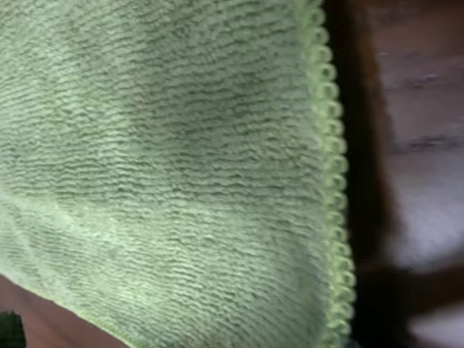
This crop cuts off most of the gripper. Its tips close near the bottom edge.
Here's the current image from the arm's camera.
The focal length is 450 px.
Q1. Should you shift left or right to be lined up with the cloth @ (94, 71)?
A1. left

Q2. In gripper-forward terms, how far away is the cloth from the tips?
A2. 40 mm

